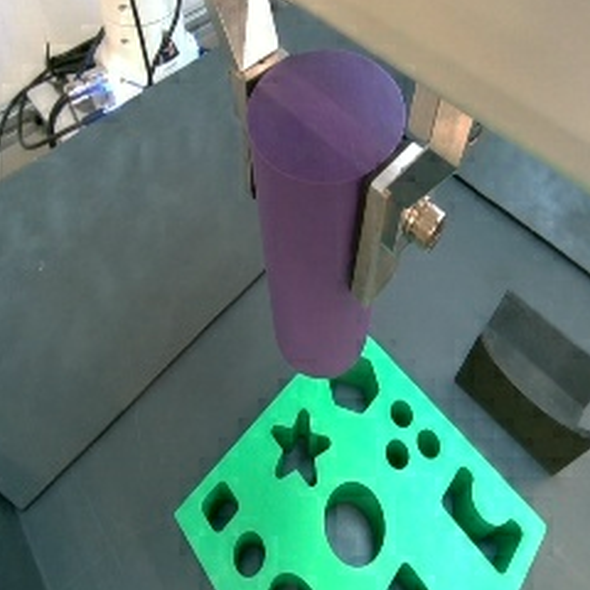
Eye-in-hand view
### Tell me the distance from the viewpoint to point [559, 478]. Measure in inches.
15.6in, roughly.

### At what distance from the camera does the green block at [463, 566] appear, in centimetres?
I'd estimate 31.4cm.

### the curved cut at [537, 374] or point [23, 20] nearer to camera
The curved cut at [537, 374] is closer.

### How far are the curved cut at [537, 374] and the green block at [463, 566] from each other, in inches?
Estimated: 8.2in.

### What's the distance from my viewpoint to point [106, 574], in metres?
Approximately 0.348m.

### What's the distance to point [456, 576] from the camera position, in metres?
Roughly 0.310m from the viewpoint.

